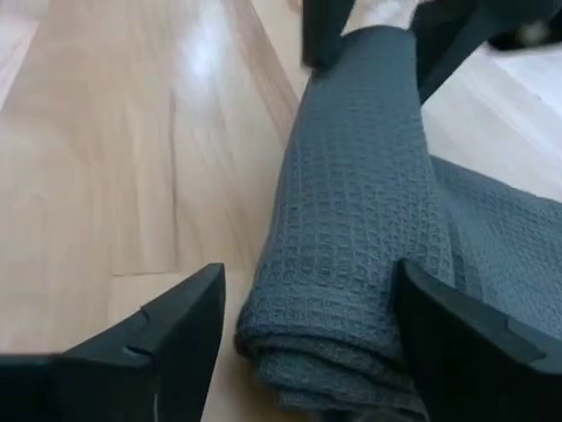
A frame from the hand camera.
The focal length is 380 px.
viewer distance to point (436, 298) (cm) = 8
point (505, 346) range from camera (cm) = 6
point (480, 188) depth value (cm) = 18
point (355, 269) distance from lens (cm) = 10
